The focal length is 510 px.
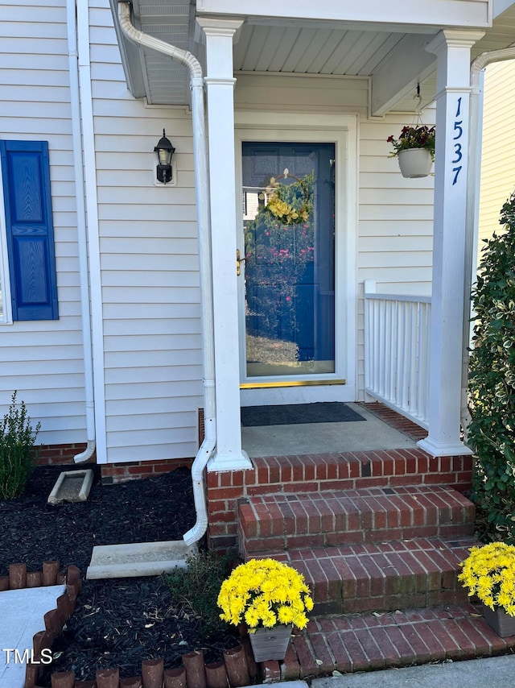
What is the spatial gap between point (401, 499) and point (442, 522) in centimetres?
21

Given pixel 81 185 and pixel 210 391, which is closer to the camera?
pixel 210 391

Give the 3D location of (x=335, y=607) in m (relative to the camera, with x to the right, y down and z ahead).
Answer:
(0.33, 1.12, 2.17)

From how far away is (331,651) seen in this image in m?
1.99

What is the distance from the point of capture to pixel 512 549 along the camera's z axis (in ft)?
7.06

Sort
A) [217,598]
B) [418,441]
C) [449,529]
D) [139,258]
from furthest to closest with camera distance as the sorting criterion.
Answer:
1. [139,258]
2. [418,441]
3. [449,529]
4. [217,598]

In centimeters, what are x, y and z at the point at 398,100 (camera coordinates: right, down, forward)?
(99, -170, 356)

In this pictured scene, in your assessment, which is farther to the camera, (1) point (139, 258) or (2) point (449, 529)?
(1) point (139, 258)

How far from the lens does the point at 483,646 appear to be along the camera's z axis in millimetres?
2014

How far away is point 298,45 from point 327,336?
2.06 m

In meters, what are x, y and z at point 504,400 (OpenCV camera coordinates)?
(1.15, 0.26, 2.37)

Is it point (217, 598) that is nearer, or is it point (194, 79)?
point (217, 598)

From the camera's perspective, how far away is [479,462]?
2631 mm

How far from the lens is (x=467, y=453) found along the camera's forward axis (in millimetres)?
2770

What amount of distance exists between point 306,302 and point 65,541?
2383 mm

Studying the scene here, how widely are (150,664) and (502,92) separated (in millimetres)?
8541

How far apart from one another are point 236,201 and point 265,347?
3.77ft

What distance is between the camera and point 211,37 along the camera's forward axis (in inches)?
94.3

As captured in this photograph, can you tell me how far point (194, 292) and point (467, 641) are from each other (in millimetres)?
2768

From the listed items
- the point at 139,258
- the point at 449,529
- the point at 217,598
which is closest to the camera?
the point at 217,598

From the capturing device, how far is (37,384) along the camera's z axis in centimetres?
408

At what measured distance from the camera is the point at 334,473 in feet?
8.75

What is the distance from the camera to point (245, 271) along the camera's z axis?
396 centimetres
